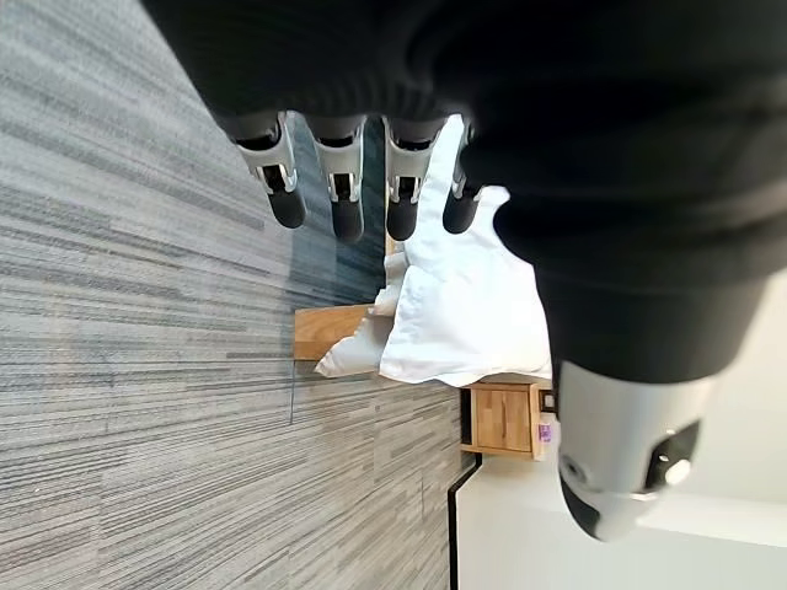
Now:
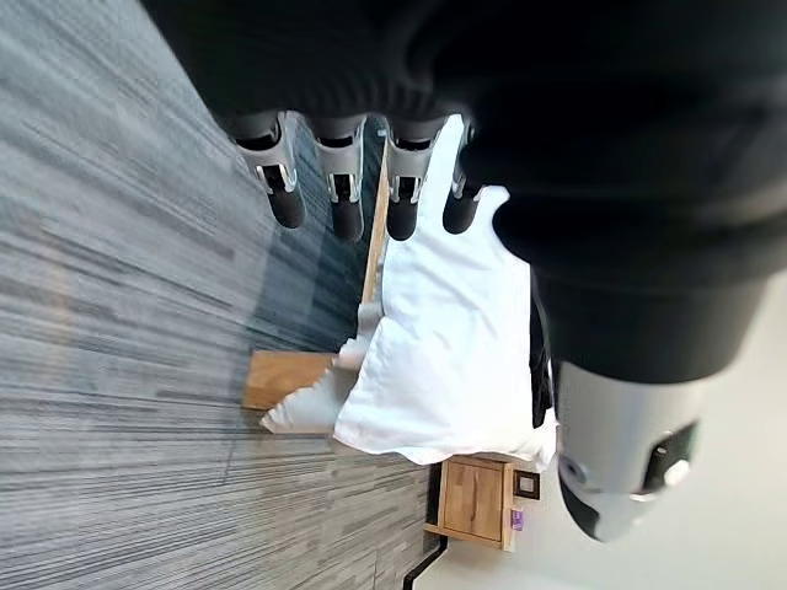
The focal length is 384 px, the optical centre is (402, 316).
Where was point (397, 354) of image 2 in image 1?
[426, 297]
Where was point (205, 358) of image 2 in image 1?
[258, 321]
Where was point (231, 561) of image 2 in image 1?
[307, 483]
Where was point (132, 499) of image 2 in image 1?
[225, 441]
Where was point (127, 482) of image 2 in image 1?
[218, 429]
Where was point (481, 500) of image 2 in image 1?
[510, 419]
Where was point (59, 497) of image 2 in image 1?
[172, 445]
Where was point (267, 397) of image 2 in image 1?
[315, 349]
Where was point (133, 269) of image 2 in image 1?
[187, 252]
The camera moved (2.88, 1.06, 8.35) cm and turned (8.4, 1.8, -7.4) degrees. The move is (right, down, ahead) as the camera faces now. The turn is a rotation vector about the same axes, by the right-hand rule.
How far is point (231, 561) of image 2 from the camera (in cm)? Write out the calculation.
In image 1: (307, 483)
Lens distortion: small
With the camera's turn undone = (307, 483) rotated by (-8.4, -1.8, 7.4) degrees = (260, 541)
Disparity in x = 260 - 231 = 29 px
Pixels from centre = 260 - 402 = -142 px
Depth = (focal length · move right - pixels from centre · move ahead) / disparity = (384 · 2.88 - (-142) · 8.35) / 29 = (1105.92 - (-1185.7)) / 29 = 2291.62 / 29 = 79.0 cm
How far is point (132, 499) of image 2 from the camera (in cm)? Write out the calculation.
In image 1: (225, 441)
Lens distortion: small
With the camera's turn undone = (225, 441) rotated by (-8.4, -1.8, 7.4) degrees = (180, 482)
Disparity in x = 180 - 132 = 48 px
Pixels from centre = 180 - 402 = -222 px
Depth = (focal length · move right - pixels from centre · move ahead) / disparity = (384 · 2.88 - (-222) · 8.35) / 48 = (1105.92 - (-1853.7)) / 48 = 2959.62 / 48 = 61.7 cm
